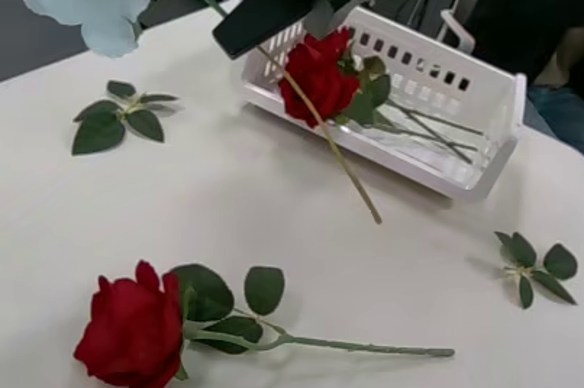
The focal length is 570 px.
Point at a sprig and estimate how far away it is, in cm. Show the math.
Pixel: (102, 123)
Endpoints: (75, 121), (165, 107)
Size in pixels = sqrt((165 - 75)^2 + (121 - 107)^2) = 91 px
Physical size: about 10.9 cm
Distance = focal length * physical size / size in pixels = 570 * 10.9 / 91 = 68.3 cm
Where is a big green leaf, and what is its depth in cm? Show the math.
Pixel: (264, 290)
Endpoints: (265, 267), (265, 316)
Size in pixels = 316 - 267 = 49 px
Physical size: about 3.9 cm
Distance = focal length * physical size / size in pixels = 570 * 3.9 / 49 = 45.4 cm
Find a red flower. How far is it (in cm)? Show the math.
Pixel: (136, 335)
Endpoints: (118, 386), (156, 272)
Size in pixels = sqrt((156 - 118)^2 + (386 - 272)^2) = 120 px
Physical size: about 7.9 cm
Distance = focal length * physical size / size in pixels = 570 * 7.9 / 120 = 37.5 cm
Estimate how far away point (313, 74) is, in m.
0.706
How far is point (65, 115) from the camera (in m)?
0.624
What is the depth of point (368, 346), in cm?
48.2
